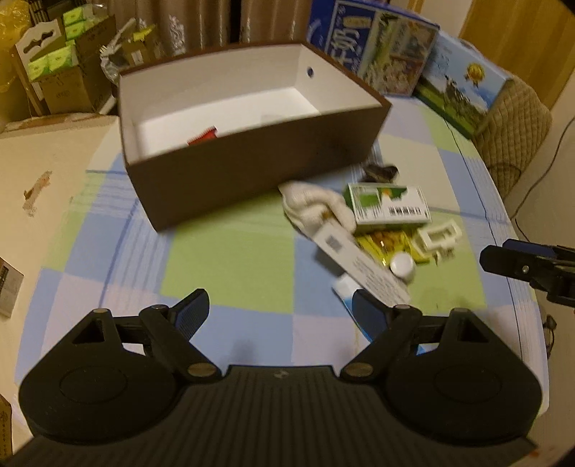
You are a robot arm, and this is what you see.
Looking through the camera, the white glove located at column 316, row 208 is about 30.5 centimeters away.
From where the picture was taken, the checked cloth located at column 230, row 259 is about 30.7 centimeters away.
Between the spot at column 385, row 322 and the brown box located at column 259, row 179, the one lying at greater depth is the brown box located at column 259, row 179.
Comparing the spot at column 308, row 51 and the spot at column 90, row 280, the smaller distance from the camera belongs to the spot at column 90, row 280.
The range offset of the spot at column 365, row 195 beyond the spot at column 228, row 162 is 5.0 centimeters.
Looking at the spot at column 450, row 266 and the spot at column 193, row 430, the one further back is the spot at column 450, row 266.
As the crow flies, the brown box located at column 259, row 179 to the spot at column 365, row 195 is 13.5 centimeters.
